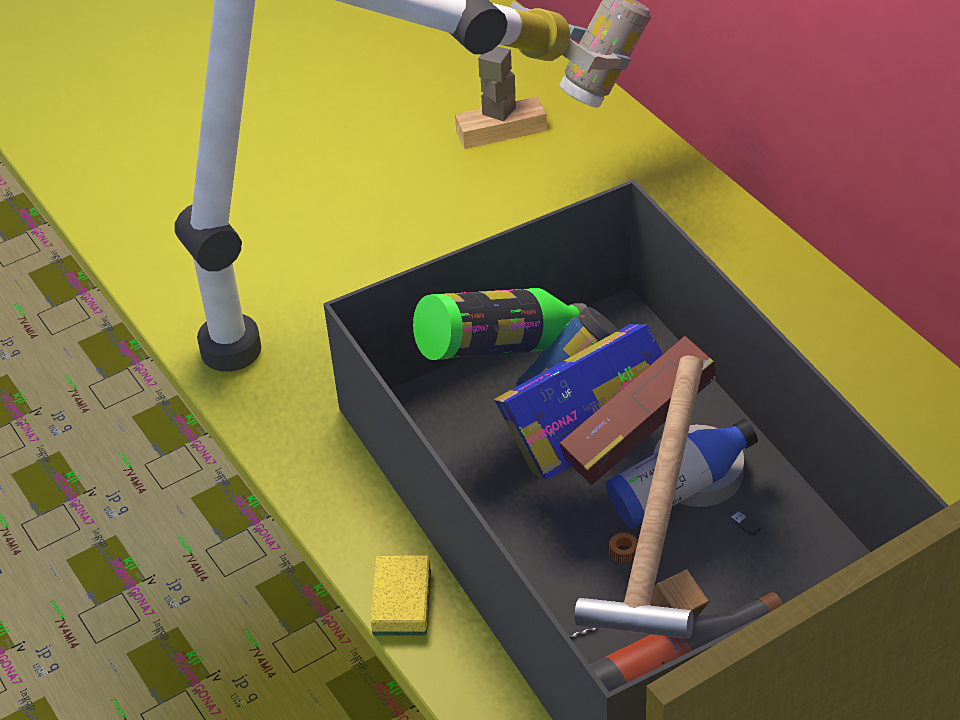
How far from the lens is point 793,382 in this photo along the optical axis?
6.580 ft

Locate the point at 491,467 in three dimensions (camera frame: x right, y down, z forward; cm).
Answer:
(1.3, 12.1, 210.6)

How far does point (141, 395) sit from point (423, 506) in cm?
150.9

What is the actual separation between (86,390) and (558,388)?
1.67 m

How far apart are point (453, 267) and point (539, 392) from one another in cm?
23.3

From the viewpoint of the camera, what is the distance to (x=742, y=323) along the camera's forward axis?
2.06 metres

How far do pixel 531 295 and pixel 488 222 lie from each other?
0.37 meters

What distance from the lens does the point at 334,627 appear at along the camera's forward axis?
3.02m

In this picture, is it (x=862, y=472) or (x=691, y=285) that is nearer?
(x=862, y=472)

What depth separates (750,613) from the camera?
74.46 inches

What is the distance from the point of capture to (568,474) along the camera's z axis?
2.09m

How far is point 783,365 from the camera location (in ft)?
6.60

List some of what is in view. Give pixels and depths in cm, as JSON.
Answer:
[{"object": "bottle", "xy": [489, 322], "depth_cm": 199.8}]

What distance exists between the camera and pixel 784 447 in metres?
2.08

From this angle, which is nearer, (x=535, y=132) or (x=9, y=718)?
(x=535, y=132)

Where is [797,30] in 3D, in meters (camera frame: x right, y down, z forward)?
(0.388, -0.402, 2.294)

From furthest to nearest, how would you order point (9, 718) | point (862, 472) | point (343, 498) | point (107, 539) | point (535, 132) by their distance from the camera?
point (107, 539) > point (9, 718) > point (535, 132) > point (343, 498) > point (862, 472)

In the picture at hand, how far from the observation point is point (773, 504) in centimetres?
204.8
